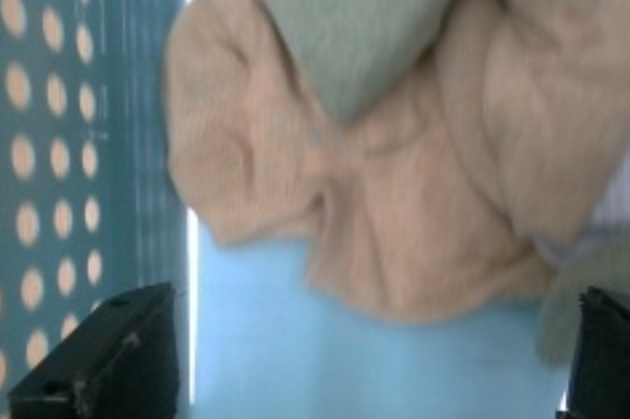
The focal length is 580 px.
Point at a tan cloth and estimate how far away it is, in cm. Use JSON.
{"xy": [423, 193], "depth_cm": 17.0}
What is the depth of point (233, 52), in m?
0.162
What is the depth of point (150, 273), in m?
0.184
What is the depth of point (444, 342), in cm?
18.4
